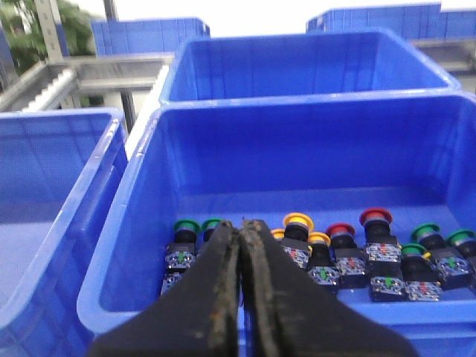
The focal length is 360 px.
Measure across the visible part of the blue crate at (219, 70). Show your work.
Actual size ≈ 42.9 cm
Opposite edges: (168, 73), (430, 59)
Size in pixels = √((430 - 168)² + (73 - 59)²) = 262 px
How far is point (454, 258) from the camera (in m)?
0.43
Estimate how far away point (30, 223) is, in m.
0.55
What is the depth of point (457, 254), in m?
0.43
